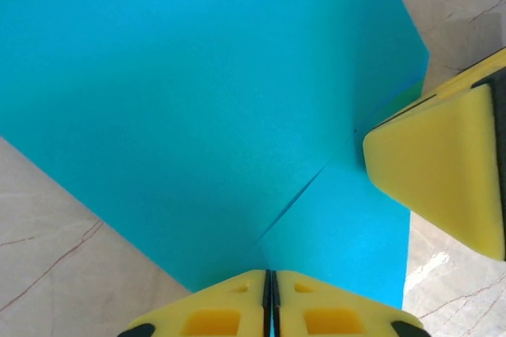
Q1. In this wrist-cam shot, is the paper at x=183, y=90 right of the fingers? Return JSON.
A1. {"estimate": false}

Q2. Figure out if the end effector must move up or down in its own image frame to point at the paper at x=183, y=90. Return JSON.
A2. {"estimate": "up"}

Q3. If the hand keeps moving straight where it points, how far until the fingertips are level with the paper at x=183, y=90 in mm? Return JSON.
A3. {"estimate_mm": 12}

